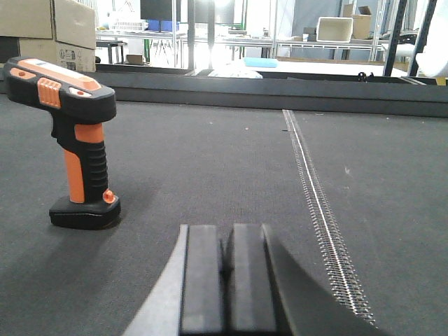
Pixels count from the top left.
closer: the point at (272, 117) or the scanner gun near (74, 140):
the scanner gun near (74, 140)
depth to the point at (254, 322):
7.5 cm
more remote of the point at (194, 238) and the point at (390, 63):
the point at (390, 63)
depth at the point at (25, 66):
34.1 cm
the point at (162, 301) range from camera:
8.0 cm
